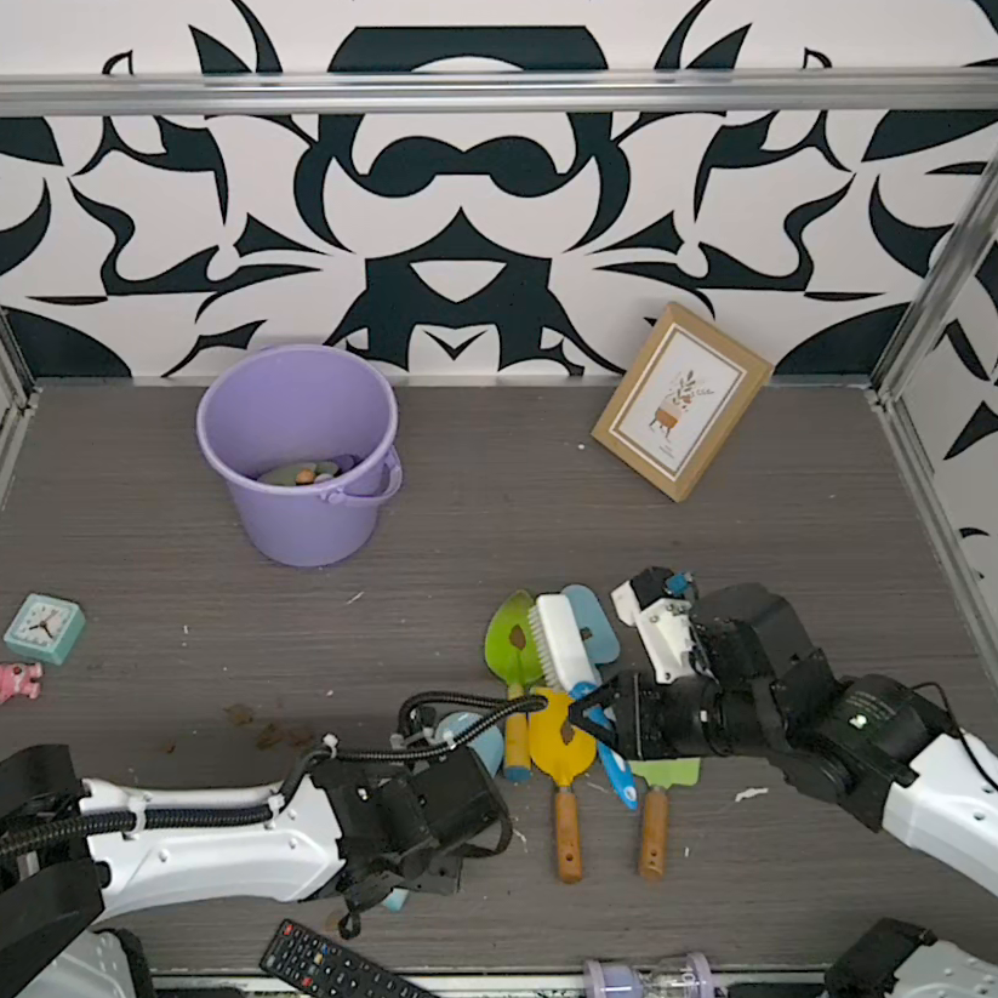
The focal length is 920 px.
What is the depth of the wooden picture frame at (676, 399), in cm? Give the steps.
Physical span ≈ 19.7 cm
Edges: (629, 468), (724, 330)
Span in pixels = √((724 − 629)² + (468 − 330)²) = 168 px
Distance from the camera = focal length × physical span / span in pixels = 920 × 19.7 / 168 = 107.9 cm
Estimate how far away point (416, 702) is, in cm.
76.6
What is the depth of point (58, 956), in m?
0.44
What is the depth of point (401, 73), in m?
0.96
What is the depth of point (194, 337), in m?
1.21
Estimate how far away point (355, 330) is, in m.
1.21
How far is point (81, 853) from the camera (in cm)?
46.2
